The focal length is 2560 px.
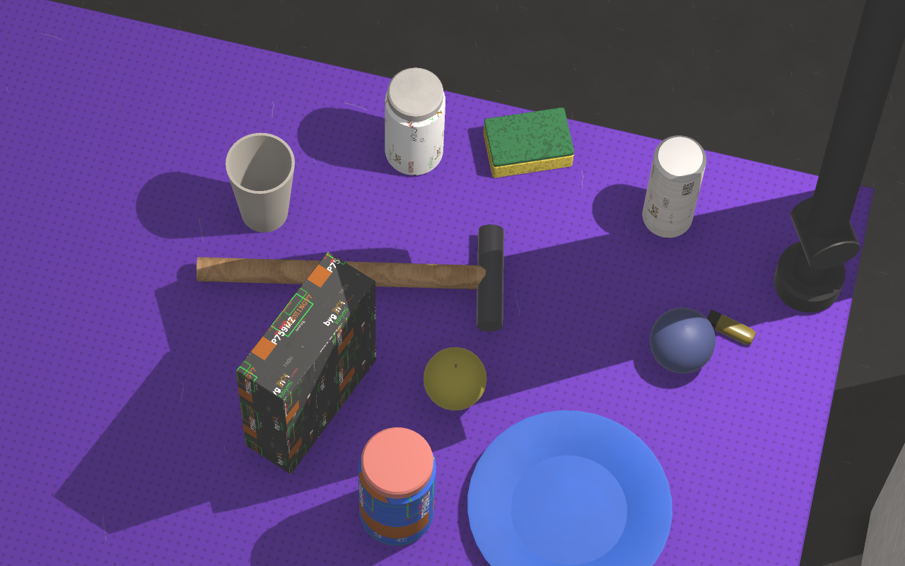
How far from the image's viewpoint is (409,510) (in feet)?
8.015

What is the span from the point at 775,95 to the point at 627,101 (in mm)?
221

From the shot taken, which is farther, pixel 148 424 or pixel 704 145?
pixel 704 145

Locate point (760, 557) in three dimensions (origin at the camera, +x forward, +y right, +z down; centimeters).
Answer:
(253.7, 30.5, 27.2)

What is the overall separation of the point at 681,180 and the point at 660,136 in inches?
47.66

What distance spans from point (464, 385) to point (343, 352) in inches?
5.40

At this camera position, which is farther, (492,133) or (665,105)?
(665,105)

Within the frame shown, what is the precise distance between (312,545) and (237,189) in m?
0.368

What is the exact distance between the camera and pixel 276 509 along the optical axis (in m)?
2.546

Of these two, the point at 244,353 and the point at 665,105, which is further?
the point at 665,105

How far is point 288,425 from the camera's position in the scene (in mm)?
2453

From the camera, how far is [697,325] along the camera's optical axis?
2.573 metres

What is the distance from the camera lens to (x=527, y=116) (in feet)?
8.890

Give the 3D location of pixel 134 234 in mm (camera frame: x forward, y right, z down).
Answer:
(2674, -332, -51)

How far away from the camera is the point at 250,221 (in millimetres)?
2658

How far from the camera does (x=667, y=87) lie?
12.493ft

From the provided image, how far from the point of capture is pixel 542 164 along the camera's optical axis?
2.703 meters

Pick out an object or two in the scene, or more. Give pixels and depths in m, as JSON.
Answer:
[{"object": "jar", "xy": [396, 486], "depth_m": 2.409}, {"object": "plug", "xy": [731, 327], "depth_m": 2.628}]
